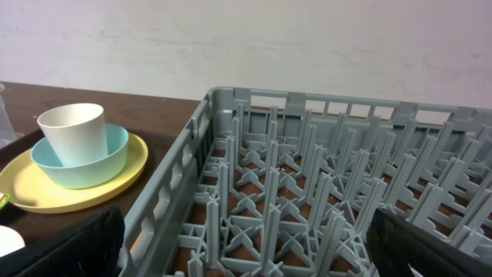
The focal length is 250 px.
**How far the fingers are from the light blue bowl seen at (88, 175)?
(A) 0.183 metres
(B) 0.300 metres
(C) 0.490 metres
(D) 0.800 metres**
(B)

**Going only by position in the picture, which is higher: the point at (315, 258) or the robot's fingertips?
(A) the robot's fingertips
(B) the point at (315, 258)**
(A)

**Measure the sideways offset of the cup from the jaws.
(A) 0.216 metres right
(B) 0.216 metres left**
(B)

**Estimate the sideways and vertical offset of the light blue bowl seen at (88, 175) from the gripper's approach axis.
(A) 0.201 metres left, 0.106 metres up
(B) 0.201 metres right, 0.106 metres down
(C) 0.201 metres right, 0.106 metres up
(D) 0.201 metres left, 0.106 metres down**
(D)

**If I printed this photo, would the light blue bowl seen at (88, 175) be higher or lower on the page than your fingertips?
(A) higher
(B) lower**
(A)

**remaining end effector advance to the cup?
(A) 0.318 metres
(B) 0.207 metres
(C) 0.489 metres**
(B)

